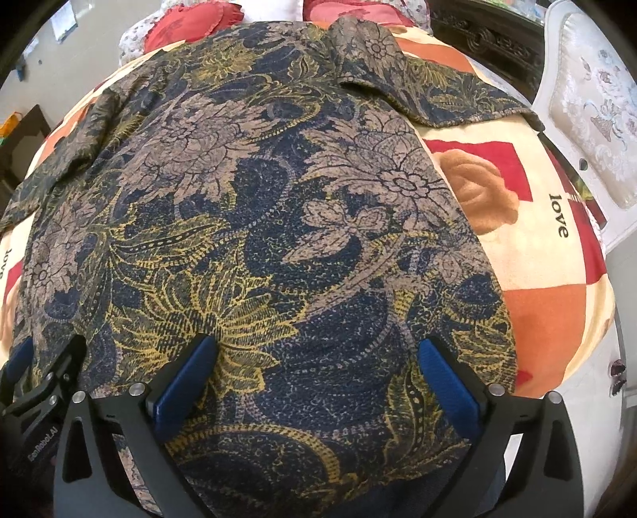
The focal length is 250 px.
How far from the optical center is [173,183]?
0.141 m

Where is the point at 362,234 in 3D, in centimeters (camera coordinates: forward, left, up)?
(12.1, -2.2, 1.7)

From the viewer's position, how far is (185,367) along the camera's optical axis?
0.075m

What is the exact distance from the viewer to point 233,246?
0.392ft

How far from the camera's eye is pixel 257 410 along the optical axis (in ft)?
0.261

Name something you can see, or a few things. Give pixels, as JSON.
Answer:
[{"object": "white upholstered chair", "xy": [589, 92]}]

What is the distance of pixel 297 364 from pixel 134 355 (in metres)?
0.084

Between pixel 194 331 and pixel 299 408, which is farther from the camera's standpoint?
pixel 194 331

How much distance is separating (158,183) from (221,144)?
0.056 metres

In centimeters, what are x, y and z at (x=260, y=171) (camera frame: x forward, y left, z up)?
(14.2, 3.6, 6.0)

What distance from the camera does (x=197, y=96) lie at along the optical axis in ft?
0.655

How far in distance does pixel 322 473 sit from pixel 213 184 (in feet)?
0.536

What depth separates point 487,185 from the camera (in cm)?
18.8

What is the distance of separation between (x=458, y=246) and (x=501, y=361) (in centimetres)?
6.9

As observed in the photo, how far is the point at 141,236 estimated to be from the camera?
4.83 inches

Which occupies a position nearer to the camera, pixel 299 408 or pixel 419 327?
pixel 299 408

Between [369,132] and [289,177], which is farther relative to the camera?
[369,132]

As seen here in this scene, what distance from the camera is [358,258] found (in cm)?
11.5
